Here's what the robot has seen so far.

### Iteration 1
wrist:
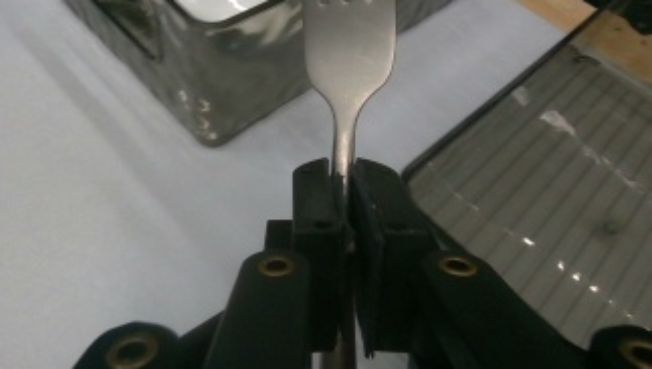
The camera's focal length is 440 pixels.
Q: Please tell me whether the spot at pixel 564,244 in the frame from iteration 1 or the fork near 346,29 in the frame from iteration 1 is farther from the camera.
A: the spot at pixel 564,244 in the frame from iteration 1

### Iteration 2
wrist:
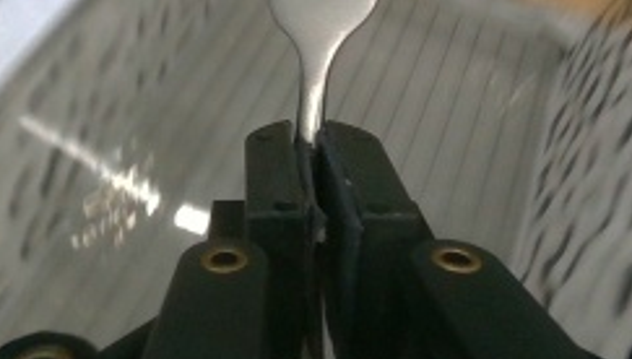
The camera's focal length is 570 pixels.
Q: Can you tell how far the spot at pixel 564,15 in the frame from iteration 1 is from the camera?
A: approximately 36.0 cm
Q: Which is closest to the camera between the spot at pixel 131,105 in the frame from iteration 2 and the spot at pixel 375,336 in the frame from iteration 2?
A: the spot at pixel 375,336 in the frame from iteration 2

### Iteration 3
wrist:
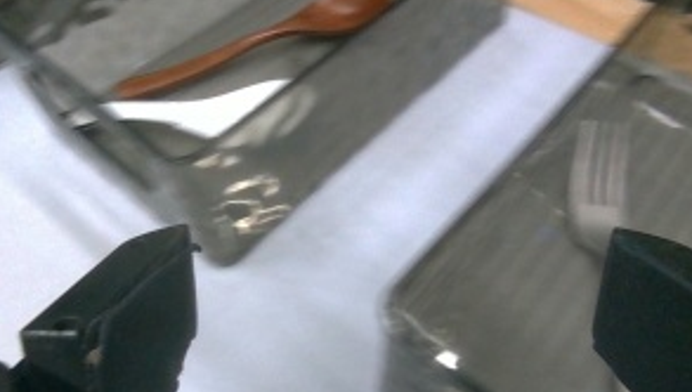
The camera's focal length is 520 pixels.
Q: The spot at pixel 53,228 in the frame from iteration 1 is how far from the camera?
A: approximately 17.8 cm
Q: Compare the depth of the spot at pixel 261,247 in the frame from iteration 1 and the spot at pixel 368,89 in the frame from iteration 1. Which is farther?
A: the spot at pixel 261,247 in the frame from iteration 1
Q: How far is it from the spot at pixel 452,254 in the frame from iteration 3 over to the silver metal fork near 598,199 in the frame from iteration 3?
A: approximately 12.3 cm
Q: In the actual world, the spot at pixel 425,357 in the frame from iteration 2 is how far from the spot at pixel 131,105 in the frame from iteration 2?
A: approximately 15.9 cm
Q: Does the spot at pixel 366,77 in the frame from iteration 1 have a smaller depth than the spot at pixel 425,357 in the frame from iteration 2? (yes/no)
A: no
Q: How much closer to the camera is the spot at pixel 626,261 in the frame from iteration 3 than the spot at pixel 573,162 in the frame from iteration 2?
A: 12.0 cm
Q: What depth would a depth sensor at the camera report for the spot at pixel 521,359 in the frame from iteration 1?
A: approximately 5.2 cm
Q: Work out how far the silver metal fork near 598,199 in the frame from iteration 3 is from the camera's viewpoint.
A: approximately 25.3 cm
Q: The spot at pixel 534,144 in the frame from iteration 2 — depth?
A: approximately 23.8 cm
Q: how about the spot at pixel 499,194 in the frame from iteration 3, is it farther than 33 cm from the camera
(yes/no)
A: no
